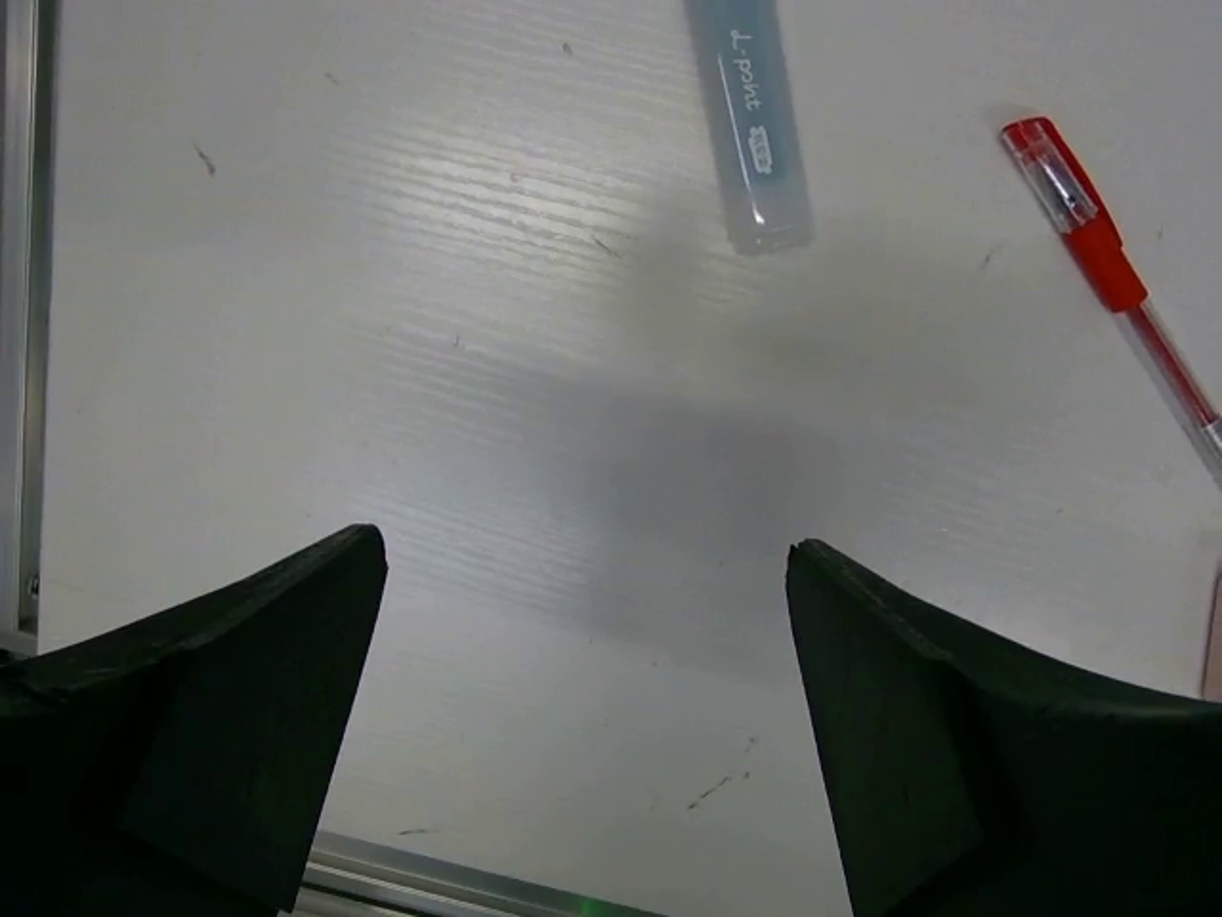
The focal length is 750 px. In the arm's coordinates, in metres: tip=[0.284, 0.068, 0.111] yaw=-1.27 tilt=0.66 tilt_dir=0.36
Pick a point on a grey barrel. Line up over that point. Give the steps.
Grey barrel: at (749, 125)
Going straight down, the gripper lands at: (607, 444)
Offset right in the picture ≈ 0.042 m
Offset up in the picture ≈ 0.098 m
Picture right, in the arm's axes = (cos(yaw), sin(yaw)) = (cos(-1.27), sin(-1.27)) = (0.296, -0.955)
Picture up, in the arm's axes = (-sin(yaw), cos(yaw)) = (0.955, 0.296)
Move = offset right × picture right + offset up × picture up = 0.042 × (0.296, -0.955) + 0.098 × (0.955, 0.296) = (0.106, -0.011) m
New position = tip + move = (0.284, 0.068) + (0.106, -0.011) = (0.390, 0.057) m
Length of the move = √(0.106² + (-0.011)²) = 0.107 m
Lined up before the move (within 0.02 m)? 0.107 ≥ 0.02, so no
